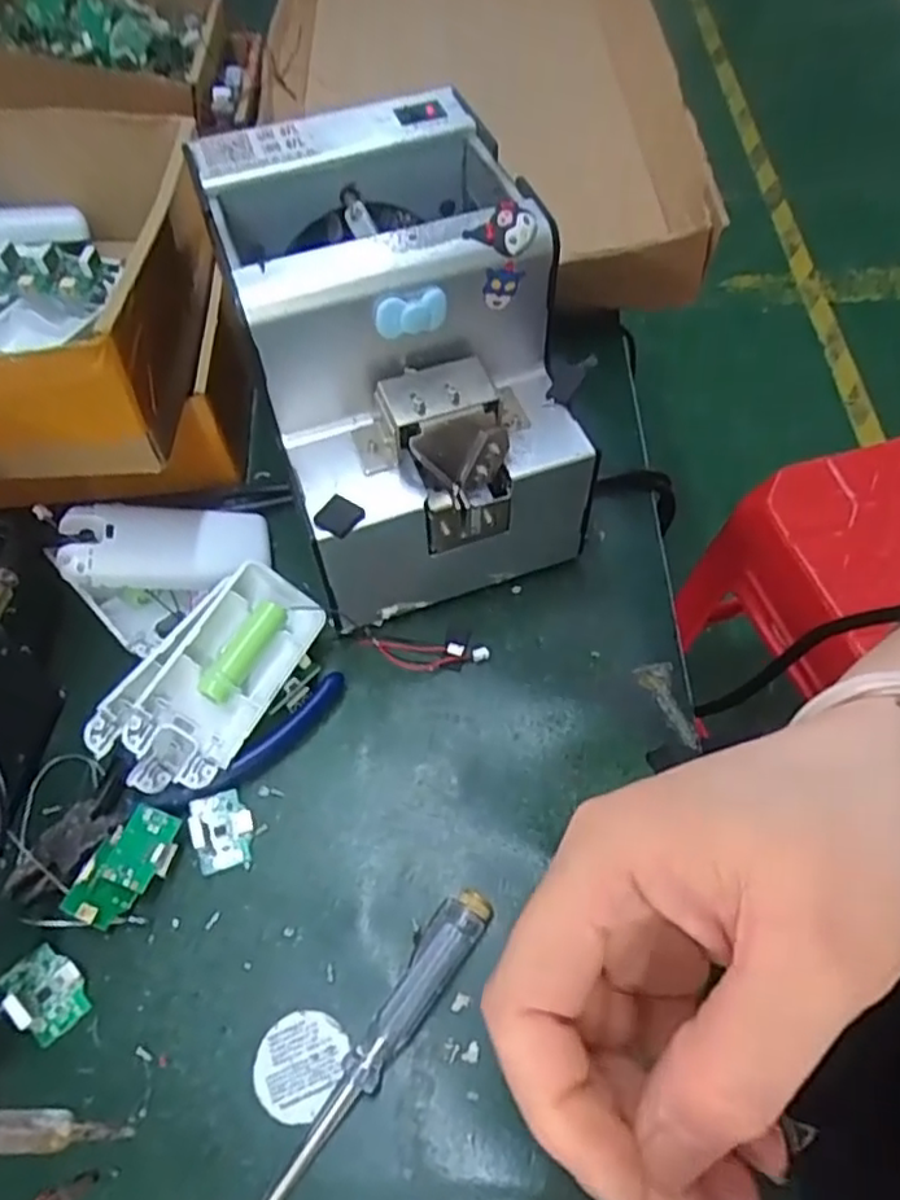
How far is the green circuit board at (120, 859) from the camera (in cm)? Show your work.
Endpoints: (175, 816), (76, 922)
True span ≈ 5.7 cm
Span in pixels = √((175 − 76)² + (922 − 816)²) = 145 px
Focal length ≈ 780 px
Depth = focal length × true span ÷ span in pixels = 780 × 5.7 ÷ 145 = 30.7 cm
